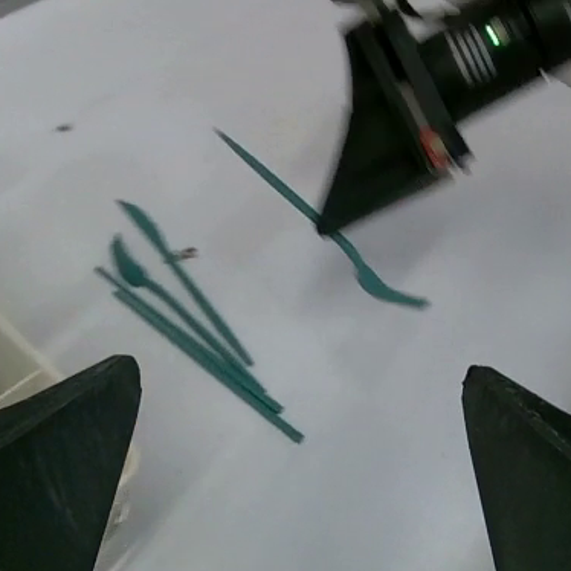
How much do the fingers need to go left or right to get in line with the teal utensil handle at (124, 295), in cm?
left 15.4
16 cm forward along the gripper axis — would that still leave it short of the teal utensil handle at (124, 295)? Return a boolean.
true
